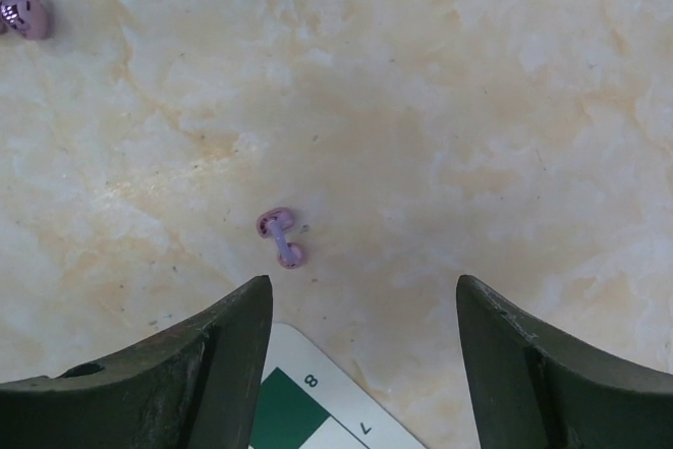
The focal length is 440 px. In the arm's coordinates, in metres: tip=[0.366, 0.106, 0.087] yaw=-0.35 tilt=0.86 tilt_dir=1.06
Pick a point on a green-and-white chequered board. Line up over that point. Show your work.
Green-and-white chequered board: pixel (323, 429)
Going straight down, the gripper lands at: (339, 266)
Offset right in the picture ≈ -0.007 m
Offset up in the picture ≈ -0.082 m
Picture right, in the arm's axes = (cos(yaw), sin(yaw)) = (cos(-0.35), sin(-0.35)) = (0.939, -0.343)
Picture up, in the arm's axes = (-sin(yaw), cos(yaw)) = (0.343, 0.939)
Move = offset right * picture right + offset up * picture up = -0.007 * (0.939, -0.343) + (-0.082) * (0.343, 0.939) = (-0.035, -0.075) m
Goal = tip + move = (0.366, 0.106) + (-0.035, -0.075) = (0.331, 0.031) m
Distance to move = sqrt((-0.035)^2 + (-0.075)^2) = 0.083 m
Lined up already (within 0.02 m)? 0.083 >= 0.02, so no
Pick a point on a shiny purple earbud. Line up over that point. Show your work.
Shiny purple earbud: pixel (11, 8)
Going straight down, the gripper lands at: (339, 266)
Offset right in the picture ≈ -0.137 m
Offset up in the picture ≈ 0.110 m
Picture right, in the arm's axes = (cos(yaw), sin(yaw)) = (cos(-0.35), sin(-0.35)) = (0.939, -0.343)
Picture up, in the arm's axes = (-sin(yaw), cos(yaw)) = (0.343, 0.939)
Move = offset right * picture right + offset up * picture up = -0.137 * (0.939, -0.343) + 0.110 * (0.343, 0.939) = (-0.091, 0.150) m
Goal = tip + move = (0.366, 0.106) + (-0.091, 0.150) = (0.275, 0.256) m
Distance to move = sqrt((-0.091)^2 + 0.150^2) = 0.175 m
Lined up already (within 0.02 m)? 0.175 >= 0.02, so no
